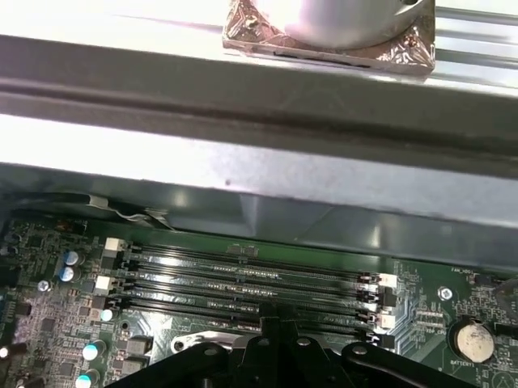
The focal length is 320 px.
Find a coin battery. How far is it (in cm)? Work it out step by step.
Location: (471, 340)
Edges: (462, 357), (480, 321)
Size in pixels = √((480 − 462)² + (357 − 321)²) = 40 px
Physical size ≈ 2.2 cm
Distance = focal length × physical size ÷ size in pixels = 320 × 2.2 ÷ 40 = 17.6 cm
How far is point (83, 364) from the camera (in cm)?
17.5
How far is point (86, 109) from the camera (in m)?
0.045
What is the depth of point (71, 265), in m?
0.181
